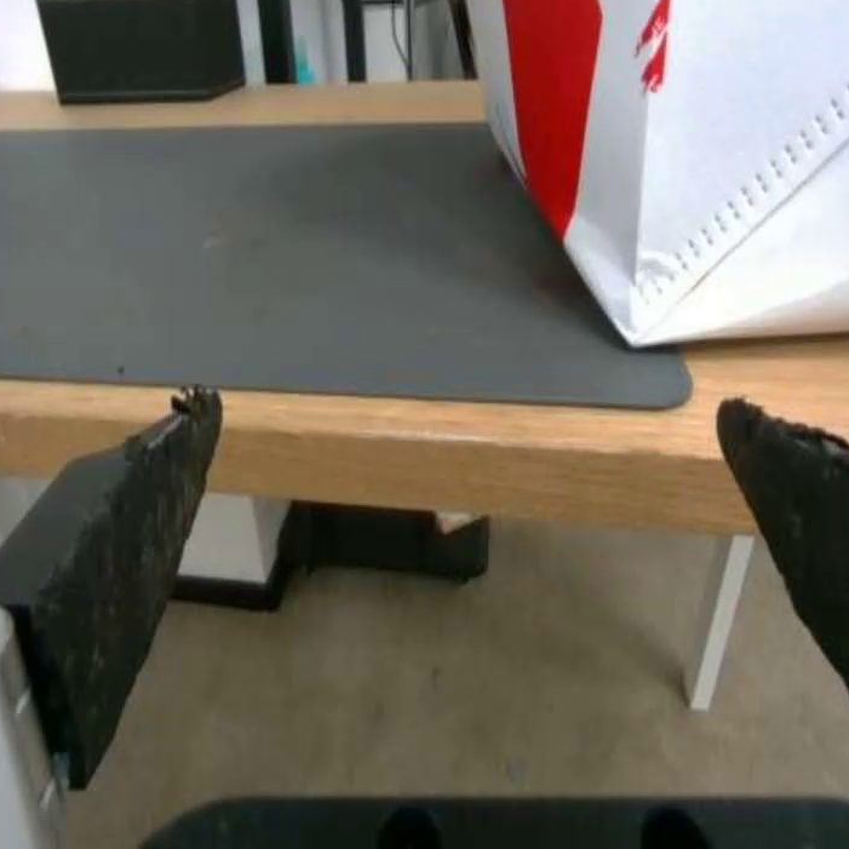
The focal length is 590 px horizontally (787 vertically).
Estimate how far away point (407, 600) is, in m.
1.220
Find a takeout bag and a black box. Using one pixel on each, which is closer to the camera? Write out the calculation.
Takeout bag: pixel (752, 156), depth ≈ 19.5 cm
Black box: pixel (130, 41), depth ≈ 70.3 cm
Comparison: 19.5 < 70.3
Answer: takeout bag
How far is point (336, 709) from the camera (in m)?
1.056
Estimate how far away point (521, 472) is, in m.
0.192
